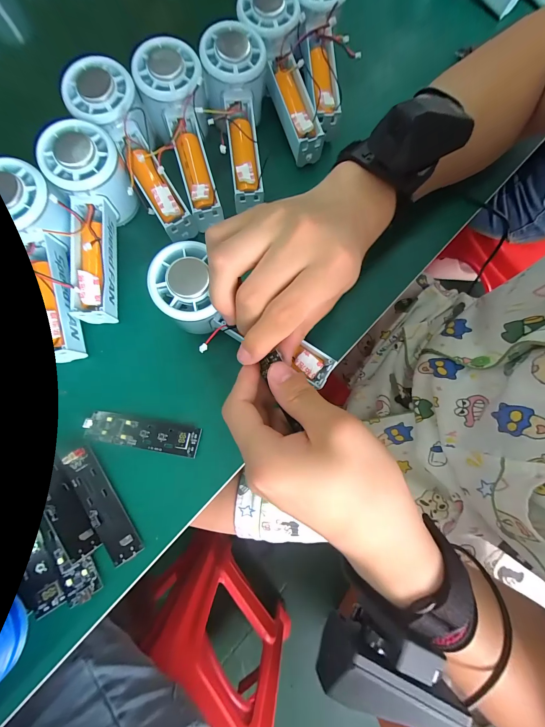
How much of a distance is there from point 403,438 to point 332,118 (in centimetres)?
35.6

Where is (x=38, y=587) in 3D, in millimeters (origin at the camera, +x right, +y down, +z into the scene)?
(-166, 159, 201)

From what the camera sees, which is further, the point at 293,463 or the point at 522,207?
the point at 522,207

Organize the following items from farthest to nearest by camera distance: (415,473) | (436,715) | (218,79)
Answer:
(415,473)
(218,79)
(436,715)

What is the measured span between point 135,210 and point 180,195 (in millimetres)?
60

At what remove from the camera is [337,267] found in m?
0.163

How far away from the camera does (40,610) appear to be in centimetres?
19.8

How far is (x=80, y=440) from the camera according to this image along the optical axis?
0.741 ft

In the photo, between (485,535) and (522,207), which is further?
(522,207)

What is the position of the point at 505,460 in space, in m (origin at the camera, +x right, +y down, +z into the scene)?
(0.198, 0.083, 0.243)

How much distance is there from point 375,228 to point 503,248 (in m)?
0.655

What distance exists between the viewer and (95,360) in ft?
0.807

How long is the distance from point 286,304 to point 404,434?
27.8 cm

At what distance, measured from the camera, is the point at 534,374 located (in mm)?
224

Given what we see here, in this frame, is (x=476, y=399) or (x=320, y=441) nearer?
(x=320, y=441)

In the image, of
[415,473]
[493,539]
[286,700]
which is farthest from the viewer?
[286,700]

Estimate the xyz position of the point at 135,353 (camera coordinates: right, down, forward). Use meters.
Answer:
(-0.121, -0.008, 0.251)

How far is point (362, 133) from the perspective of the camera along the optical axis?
1.509ft

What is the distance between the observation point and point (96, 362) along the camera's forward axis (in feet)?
0.807

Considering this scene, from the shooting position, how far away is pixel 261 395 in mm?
196

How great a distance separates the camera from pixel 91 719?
331 millimetres

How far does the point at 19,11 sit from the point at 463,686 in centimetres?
83.2

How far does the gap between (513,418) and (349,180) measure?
234mm
